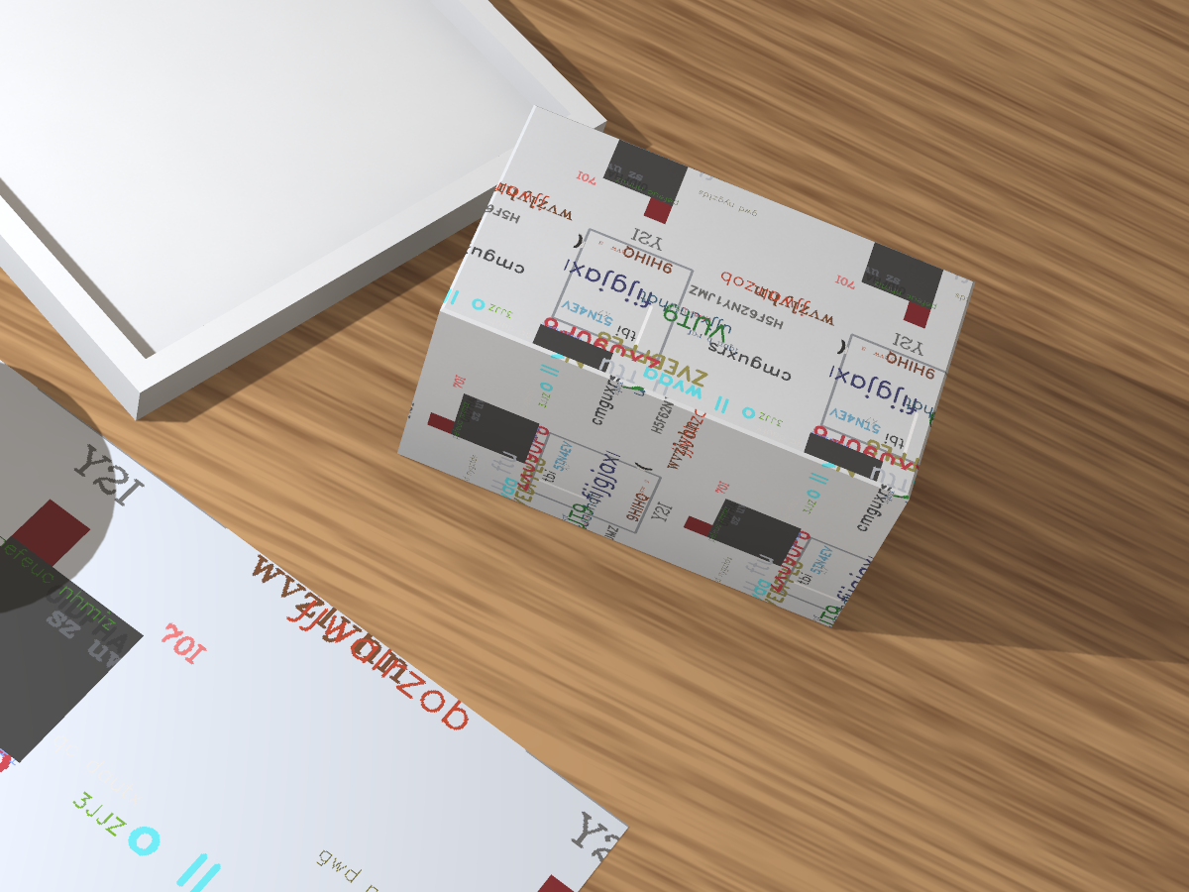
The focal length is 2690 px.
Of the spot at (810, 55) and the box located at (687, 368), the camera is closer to the box located at (687, 368).
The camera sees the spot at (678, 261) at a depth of 695 millimetres.
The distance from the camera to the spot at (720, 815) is 690 millimetres.
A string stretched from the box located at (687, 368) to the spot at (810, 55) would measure 197 millimetres.
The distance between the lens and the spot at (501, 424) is 701 millimetres.
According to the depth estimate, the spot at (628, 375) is 672 millimetres from the camera.
